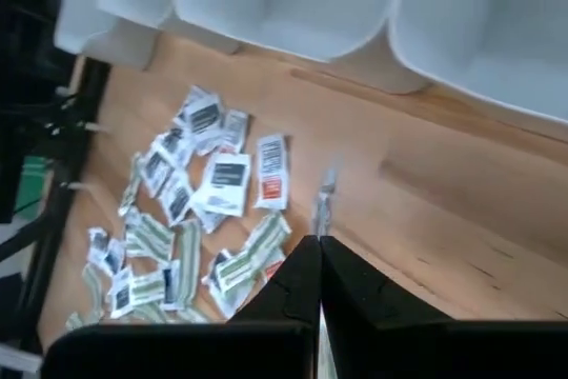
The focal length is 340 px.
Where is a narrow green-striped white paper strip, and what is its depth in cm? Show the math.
Location: (189, 237)
Endpoints: (186, 307), (189, 220)
Apparent span = sqrt((189 - 186)^2 + (307 - 220)^2) = 87 px
Real span ≈ 8.7 cm
Distance = focal length * real span / apparent span = 340 * 8.7 / 87 = 34.0 cm
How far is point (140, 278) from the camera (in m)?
0.407
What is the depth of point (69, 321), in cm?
54.4
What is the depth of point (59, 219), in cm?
60.1
